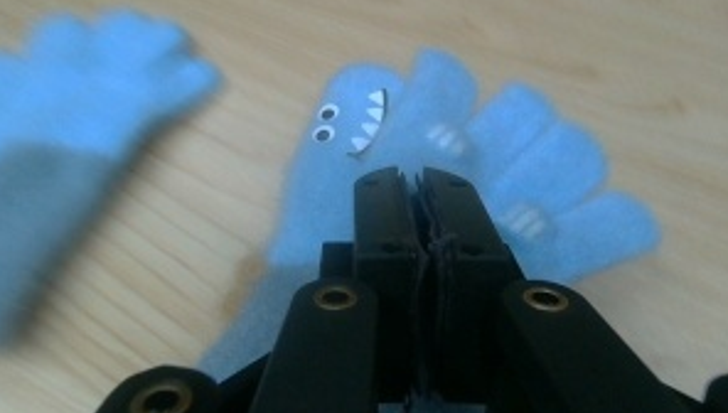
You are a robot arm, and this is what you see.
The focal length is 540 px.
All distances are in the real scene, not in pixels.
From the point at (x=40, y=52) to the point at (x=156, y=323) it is 11 cm.
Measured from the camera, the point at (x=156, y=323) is 15 cm away.
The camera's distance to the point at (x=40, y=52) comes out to 19 cm.
